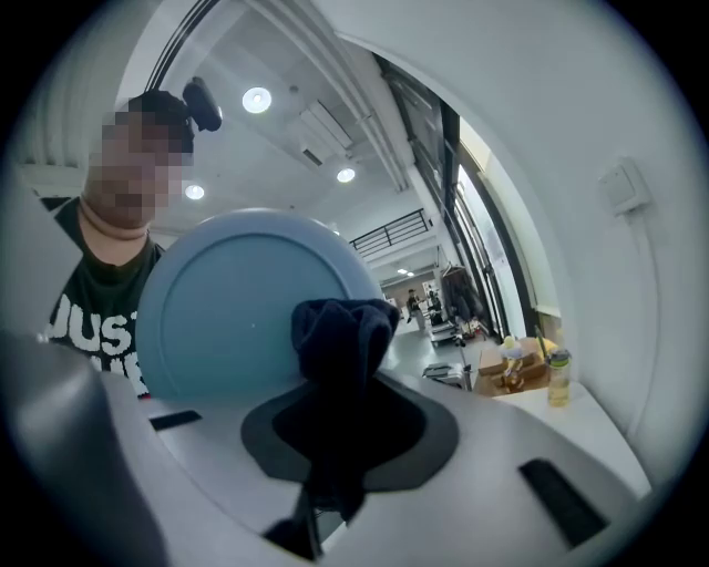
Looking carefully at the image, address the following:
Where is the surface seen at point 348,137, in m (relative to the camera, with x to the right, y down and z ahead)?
(-0.215, -3.638, 3.373)

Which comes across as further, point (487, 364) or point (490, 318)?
point (490, 318)

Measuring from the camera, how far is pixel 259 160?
323.2 centimetres

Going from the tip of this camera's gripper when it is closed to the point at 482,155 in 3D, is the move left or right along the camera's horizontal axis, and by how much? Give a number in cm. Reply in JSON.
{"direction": "right", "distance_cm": 109.8}

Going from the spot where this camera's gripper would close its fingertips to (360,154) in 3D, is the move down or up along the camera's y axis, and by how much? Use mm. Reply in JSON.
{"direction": "up", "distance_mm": 3658}

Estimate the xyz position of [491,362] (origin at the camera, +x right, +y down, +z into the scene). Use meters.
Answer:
(0.625, 0.370, 0.606)

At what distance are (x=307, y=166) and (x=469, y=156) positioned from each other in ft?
13.459

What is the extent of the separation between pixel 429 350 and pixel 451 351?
45.8 centimetres

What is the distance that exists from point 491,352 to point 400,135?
4.480m

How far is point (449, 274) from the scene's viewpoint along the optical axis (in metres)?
2.824

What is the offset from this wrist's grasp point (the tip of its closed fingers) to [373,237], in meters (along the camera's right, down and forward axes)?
(0.558, -1.550, 5.197)

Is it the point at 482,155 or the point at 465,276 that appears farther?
the point at 465,276

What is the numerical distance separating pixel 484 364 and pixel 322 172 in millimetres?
5312

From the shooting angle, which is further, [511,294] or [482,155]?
[511,294]

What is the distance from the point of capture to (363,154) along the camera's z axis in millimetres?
3954

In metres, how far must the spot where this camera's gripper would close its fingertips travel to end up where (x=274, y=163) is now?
5.057

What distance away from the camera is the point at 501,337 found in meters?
1.880

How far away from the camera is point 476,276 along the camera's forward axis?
99.57 inches

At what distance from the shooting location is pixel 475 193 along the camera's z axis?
1.430 m

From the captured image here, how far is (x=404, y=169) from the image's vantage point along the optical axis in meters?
4.198

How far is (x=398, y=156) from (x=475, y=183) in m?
3.439

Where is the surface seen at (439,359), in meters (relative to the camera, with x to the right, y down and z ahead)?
(1.307, 1.212, 2.356)

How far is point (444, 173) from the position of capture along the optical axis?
188.7 centimetres

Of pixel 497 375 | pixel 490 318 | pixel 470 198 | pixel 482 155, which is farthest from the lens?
pixel 490 318

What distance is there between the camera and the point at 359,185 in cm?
502.4

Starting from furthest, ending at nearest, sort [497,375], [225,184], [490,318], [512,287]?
[225,184] > [490,318] > [512,287] > [497,375]

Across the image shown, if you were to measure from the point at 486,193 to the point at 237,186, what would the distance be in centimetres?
544.1
